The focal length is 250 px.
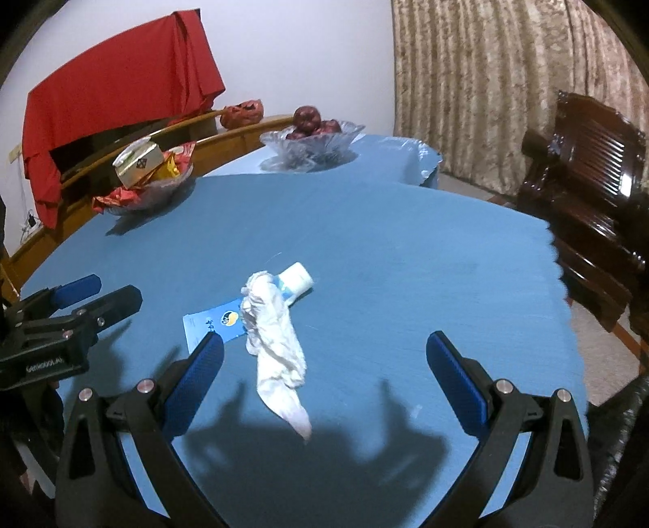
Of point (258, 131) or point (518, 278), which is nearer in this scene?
point (518, 278)

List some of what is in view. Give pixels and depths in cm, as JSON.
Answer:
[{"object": "crumpled tissue", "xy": [273, 325], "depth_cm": 14.8}]

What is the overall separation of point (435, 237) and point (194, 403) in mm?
302

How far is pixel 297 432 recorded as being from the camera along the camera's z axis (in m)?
0.14

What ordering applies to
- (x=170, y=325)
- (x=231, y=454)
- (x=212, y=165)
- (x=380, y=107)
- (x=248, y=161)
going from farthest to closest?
1. (x=380, y=107)
2. (x=212, y=165)
3. (x=248, y=161)
4. (x=170, y=325)
5. (x=231, y=454)

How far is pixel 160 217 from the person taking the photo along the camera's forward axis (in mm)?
455

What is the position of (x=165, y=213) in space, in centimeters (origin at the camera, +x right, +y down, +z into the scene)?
(-35.8, -11.8, 46.5)

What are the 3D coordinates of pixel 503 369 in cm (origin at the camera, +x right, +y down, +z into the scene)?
(14.7, 8.5, 15.4)

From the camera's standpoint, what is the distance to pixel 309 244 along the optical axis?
1.017 ft

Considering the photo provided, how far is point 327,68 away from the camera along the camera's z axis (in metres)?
1.50

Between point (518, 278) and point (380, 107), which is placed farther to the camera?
point (380, 107)

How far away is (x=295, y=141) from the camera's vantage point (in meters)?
0.49

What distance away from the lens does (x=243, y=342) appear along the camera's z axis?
0.20 meters

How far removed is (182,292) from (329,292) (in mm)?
176

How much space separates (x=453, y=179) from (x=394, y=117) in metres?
0.89

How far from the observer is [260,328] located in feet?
0.49

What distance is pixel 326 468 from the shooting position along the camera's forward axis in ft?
0.39

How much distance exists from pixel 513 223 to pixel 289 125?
129.3 centimetres
